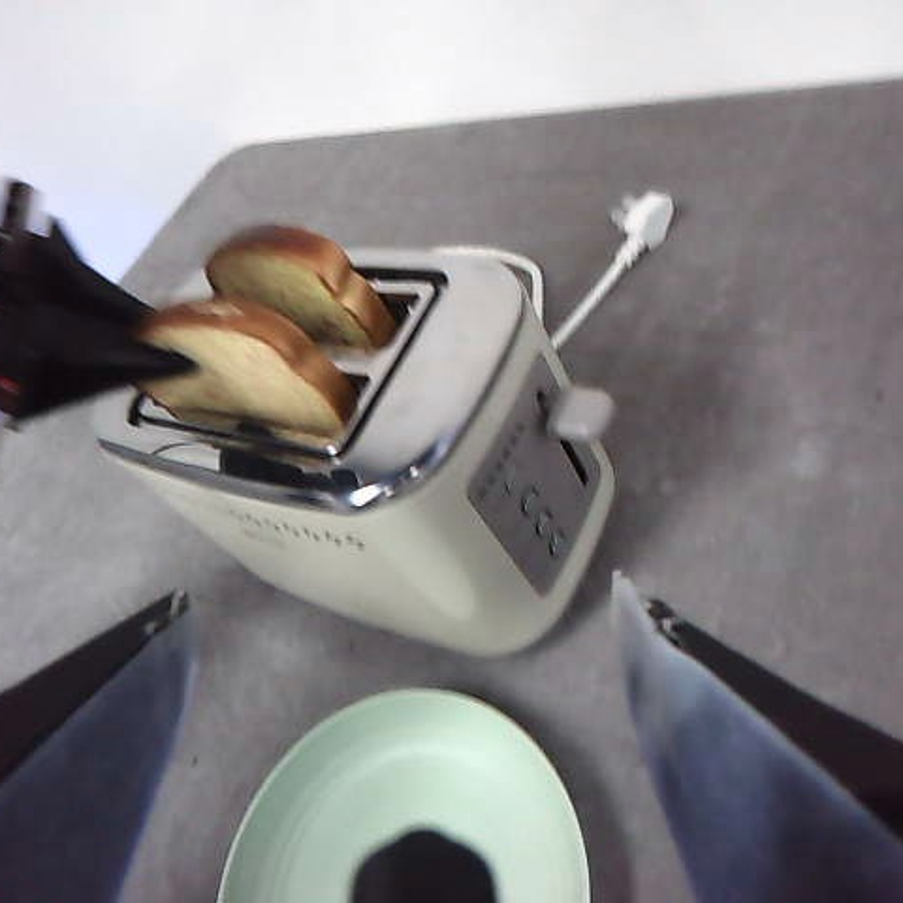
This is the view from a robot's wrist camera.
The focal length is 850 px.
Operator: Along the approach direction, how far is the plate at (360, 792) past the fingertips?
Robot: Close to 25 cm.
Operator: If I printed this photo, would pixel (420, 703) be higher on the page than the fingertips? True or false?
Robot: False.
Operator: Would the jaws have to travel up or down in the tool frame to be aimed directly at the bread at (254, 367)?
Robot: Go down.
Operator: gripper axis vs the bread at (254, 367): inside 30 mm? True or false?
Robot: False.
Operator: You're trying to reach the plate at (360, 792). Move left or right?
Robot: Going by the photo, left.
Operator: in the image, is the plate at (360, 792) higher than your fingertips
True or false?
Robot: False.
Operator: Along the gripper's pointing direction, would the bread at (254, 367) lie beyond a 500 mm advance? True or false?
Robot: False.
